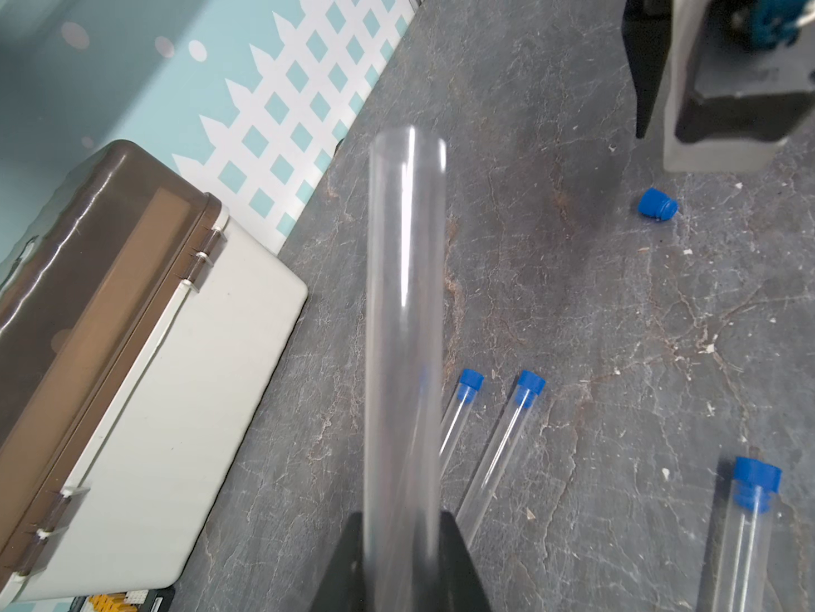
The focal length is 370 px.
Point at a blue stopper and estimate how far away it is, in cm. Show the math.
Location: (757, 477)
Opposite edges: (750, 510), (760, 461)
Span in the image = sqrt((760 - 750)**2 + (510 - 461)**2) = 50 px
True span ~ 2.1 cm
Distance from the camera = focal length * true span / span in the image = 370 * 2.1 / 50 = 15.5 cm
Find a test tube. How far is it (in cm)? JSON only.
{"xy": [746, 530], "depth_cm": 17.2}
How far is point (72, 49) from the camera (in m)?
0.383
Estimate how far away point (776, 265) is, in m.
0.212
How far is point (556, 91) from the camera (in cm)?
37.6
